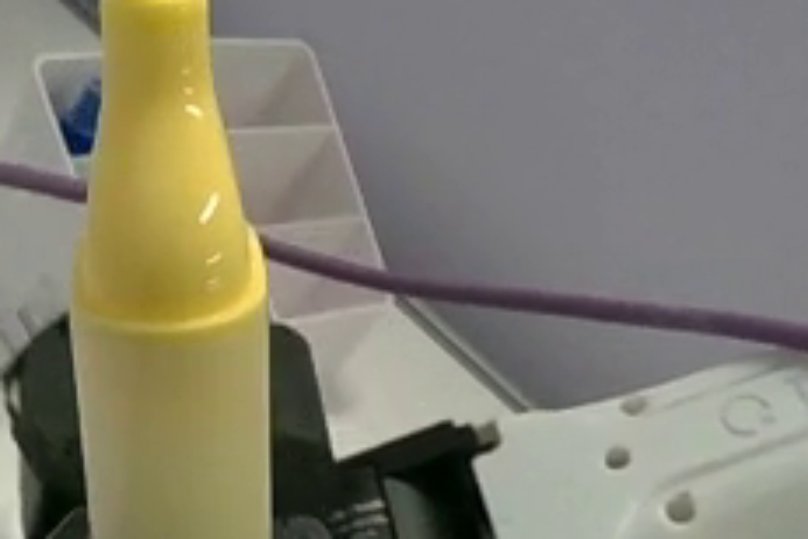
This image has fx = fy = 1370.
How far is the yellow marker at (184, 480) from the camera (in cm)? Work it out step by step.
True size ≈ 1.4 cm
Edge pixels: (90, 482), (269, 480)
Size in the image = √((269 − 90)² + (482 − 480)²) = 179 px
Depth = focal length × true size / size in the image = 1370 × 1.4 / 179 = 10.7 cm
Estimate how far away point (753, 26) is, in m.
0.770
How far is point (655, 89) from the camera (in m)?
0.813
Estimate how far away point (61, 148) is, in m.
0.643
